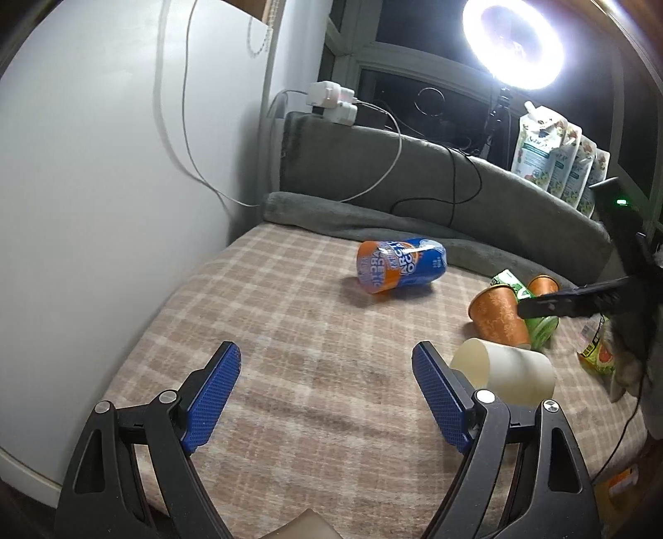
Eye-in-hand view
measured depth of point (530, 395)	0.141 m
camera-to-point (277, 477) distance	0.129 m
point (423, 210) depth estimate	0.430 m
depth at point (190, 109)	0.239 m
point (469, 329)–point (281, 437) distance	0.260 m
